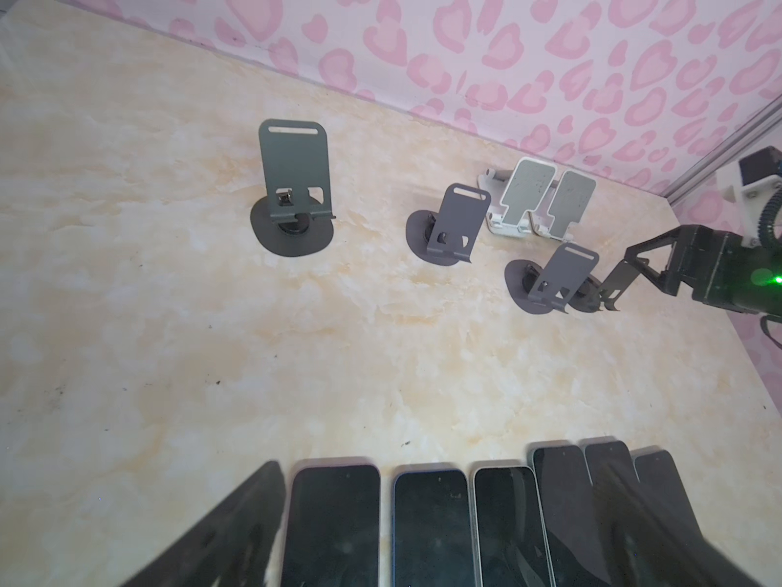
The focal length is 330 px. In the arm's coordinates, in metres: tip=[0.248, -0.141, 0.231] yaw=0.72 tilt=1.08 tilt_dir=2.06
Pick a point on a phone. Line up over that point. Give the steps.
Phone: pixel (510, 534)
Spot straight below the gripper: (328, 507)
Gap right in the image ≈ 0.166 m
Gap up in the image ≈ -0.020 m
Image right, in the arm's axes = (cos(yaw), sin(yaw)) = (cos(0.72), sin(0.72)) = (0.752, 0.659)
Image up, in the arm's axes = (-sin(yaw), cos(yaw)) = (-0.659, 0.752)
Move = gap right × image right + gap up × image up = 0.166 × (0.752, 0.659) + (-0.020) × (-0.659, 0.752) = (0.138, 0.094) m
Target = tip + move = (0.248, -0.141) + (0.138, 0.094) = (0.386, -0.047) m
Length of the move = √(0.138² + 0.094²) = 0.167 m
Already lined up (within 0.02 m)? 0.167 ≥ 0.02, so no
